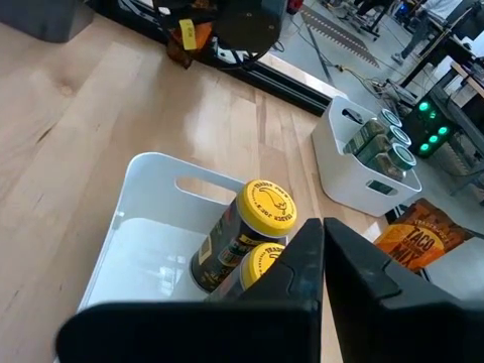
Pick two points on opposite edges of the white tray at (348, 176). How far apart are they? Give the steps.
True size ≈ 19.6 cm
Edges: (323, 115), (389, 209)
Size in pixels = √((389 − 323)² + (209 − 115)²) = 115 px
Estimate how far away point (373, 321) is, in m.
0.062
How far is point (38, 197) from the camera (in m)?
0.275
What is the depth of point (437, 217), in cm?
39.0
